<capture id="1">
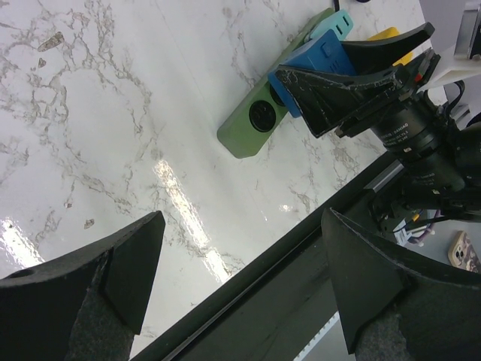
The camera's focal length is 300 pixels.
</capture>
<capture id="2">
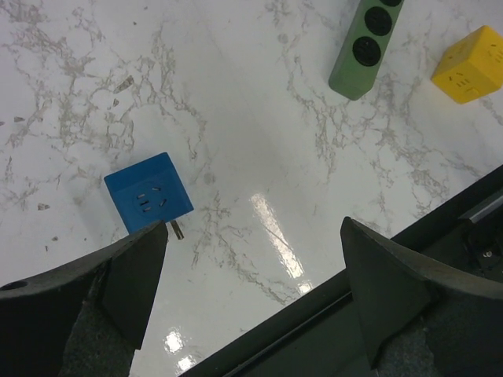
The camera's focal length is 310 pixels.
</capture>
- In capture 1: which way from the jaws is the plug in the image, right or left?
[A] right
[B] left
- A
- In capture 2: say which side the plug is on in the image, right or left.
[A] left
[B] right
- A
